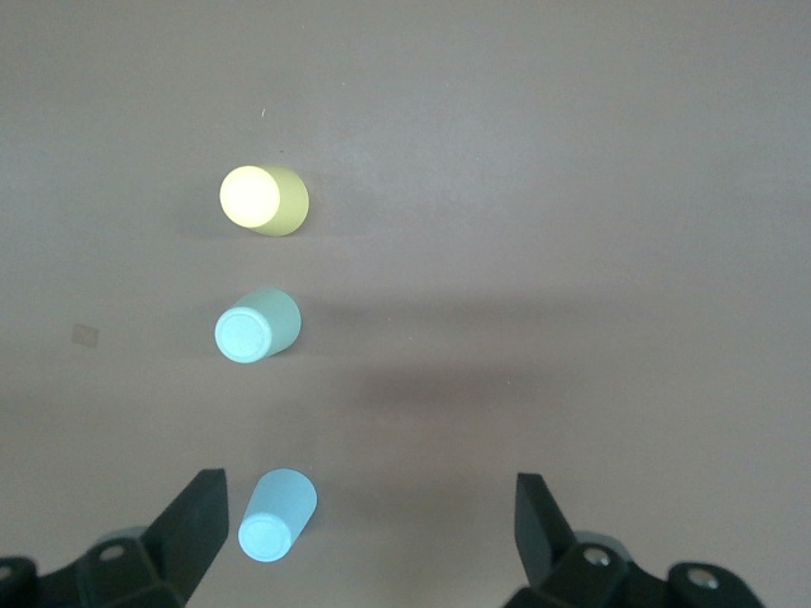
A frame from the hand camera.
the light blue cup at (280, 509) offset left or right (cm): left by 12.4
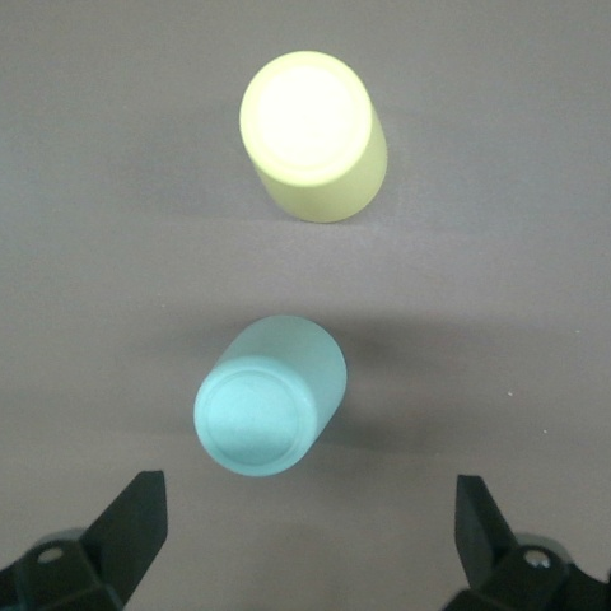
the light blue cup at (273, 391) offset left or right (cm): left by 2.2
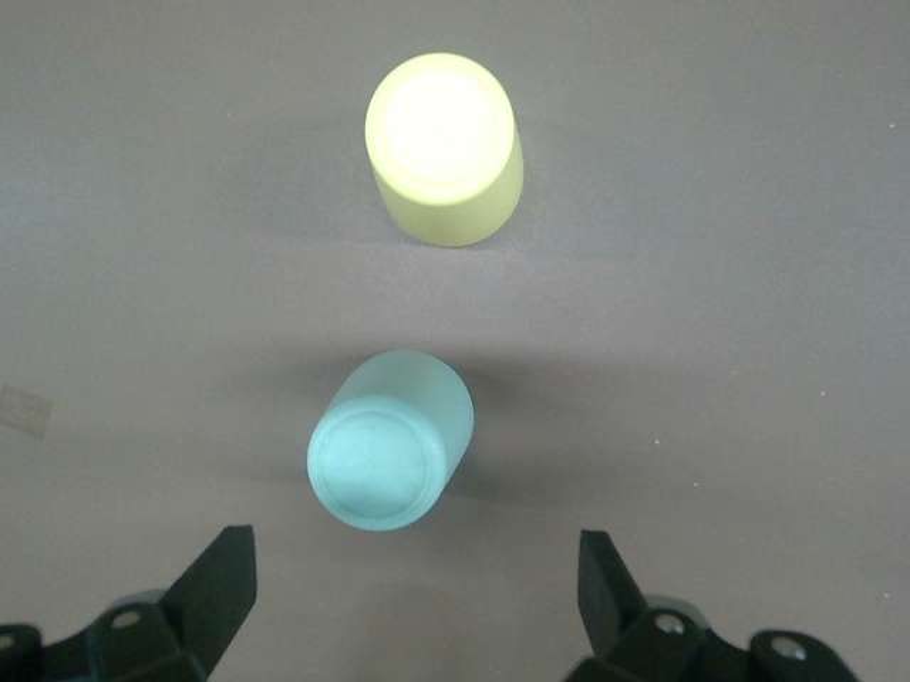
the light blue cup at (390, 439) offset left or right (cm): left by 1.5
